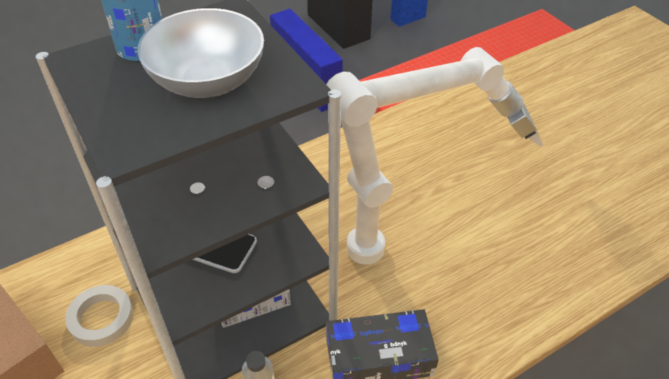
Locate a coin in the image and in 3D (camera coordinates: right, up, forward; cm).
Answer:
[266,182], at (-9.8, 1.0, 91.3)

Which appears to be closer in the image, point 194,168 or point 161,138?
point 161,138

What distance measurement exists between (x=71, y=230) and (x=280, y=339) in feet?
4.903

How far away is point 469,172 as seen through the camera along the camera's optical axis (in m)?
1.434

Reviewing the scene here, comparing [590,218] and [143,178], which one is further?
[590,218]

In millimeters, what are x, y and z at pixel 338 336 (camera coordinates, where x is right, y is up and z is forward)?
(7, -251, 1087)

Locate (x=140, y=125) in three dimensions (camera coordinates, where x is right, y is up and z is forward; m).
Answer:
(-0.224, 0.074, 0.737)

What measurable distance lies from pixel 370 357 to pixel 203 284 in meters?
0.300

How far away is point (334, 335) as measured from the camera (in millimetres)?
1088

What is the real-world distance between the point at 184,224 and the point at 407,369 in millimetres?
461

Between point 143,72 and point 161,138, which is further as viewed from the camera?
point 143,72

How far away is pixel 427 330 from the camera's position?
1.096 meters

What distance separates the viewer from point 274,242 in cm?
106.4

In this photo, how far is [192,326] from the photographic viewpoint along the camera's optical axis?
958 mm

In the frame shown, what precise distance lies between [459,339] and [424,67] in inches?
46.66

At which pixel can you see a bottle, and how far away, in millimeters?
(257, 366), 998 millimeters

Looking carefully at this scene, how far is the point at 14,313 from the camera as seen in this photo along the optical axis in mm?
1072

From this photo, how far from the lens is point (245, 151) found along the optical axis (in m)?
0.958

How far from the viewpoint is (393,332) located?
1.093m
